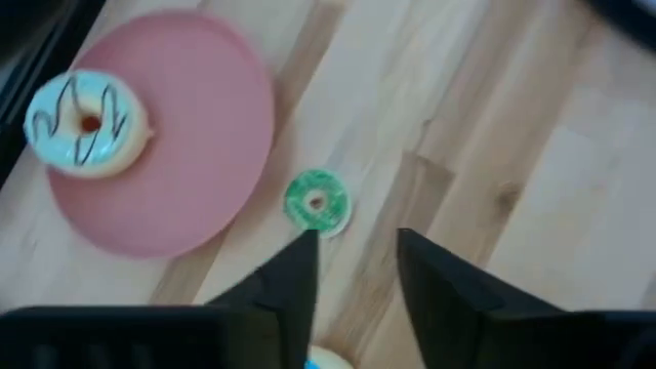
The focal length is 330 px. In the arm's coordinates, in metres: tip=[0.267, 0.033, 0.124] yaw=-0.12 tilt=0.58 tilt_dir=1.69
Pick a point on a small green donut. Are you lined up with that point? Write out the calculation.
Small green donut: pixel (315, 201)
Going straight down, the gripper lands at: (373, 254)
Gap right in the image ≈ -0.039 m
Gap up in the image ≈ 0.037 m
Image right, in the arm's axes = (cos(yaw), sin(yaw)) = (cos(-0.12), sin(-0.12)) = (0.993, -0.120)
Image up, in the arm's axes = (-sin(yaw), cos(yaw)) = (0.120, 0.993)
Move = gap right × image right + gap up × image up = -0.039 × (0.993, -0.120) + 0.037 × (0.120, 0.993) = (-0.034, 0.041) m
Goal = tip + move = (0.267, 0.033) + (-0.034, 0.041) = (0.233, 0.074) m
Distance to move = √((-0.034)² + 0.041²) = 0.053 m
Lined up (within 0.02 m)? 0.053 ≥ 0.02, so no
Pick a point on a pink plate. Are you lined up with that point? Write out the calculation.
Pink plate: pixel (185, 175)
Going straight down, the gripper lands at: (373, 254)
Gap right in the image ≈ -0.149 m
Gap up in the image ≈ 0.063 m
Image right, in the arm's axes = (cos(yaw), sin(yaw)) = (cos(-0.12), sin(-0.12)) = (0.993, -0.120)
Image up, in the arm's axes = (-sin(yaw), cos(yaw)) = (0.120, 0.993)
Move = gap right × image right + gap up × image up = -0.149 × (0.993, -0.120) + 0.063 × (0.120, 0.993) = (-0.140, 0.080) m
Goal = tip + move = (0.267, 0.033) + (-0.140, 0.080) = (0.127, 0.113) m
Distance to move = √((-0.140)² + 0.080²) = 0.161 m
Lined up (within 0.02 m)? 0.161 ≥ 0.02, so no
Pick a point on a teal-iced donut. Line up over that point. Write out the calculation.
Teal-iced donut: pixel (88, 121)
Going straight down, the gripper lands at: (373, 254)
Gap right in the image ≈ -0.216 m
Gap up in the image ≈ 0.101 m
Image right, in the arm's axes = (cos(yaw), sin(yaw)) = (cos(-0.12), sin(-0.12)) = (0.993, -0.120)
Image up, in the arm's axes = (-sin(yaw), cos(yaw)) = (0.120, 0.993)
Move = gap right × image right + gap up × image up = -0.216 × (0.993, -0.120) + 0.101 × (0.120, 0.993) = (-0.202, 0.126) m
Goal = tip + move = (0.267, 0.033) + (-0.202, 0.126) = (0.065, 0.159) m
Distance to move = √((-0.202)² + 0.126²) = 0.238 m
Lined up already (within 0.02 m)? 0.238 ≥ 0.02, so no
